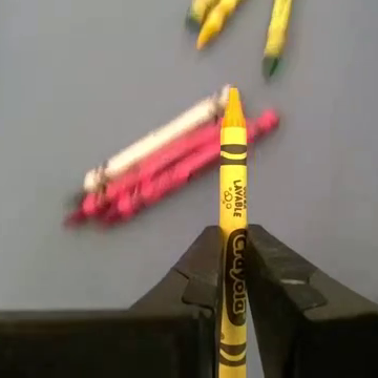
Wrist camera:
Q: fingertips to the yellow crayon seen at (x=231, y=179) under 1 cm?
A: No
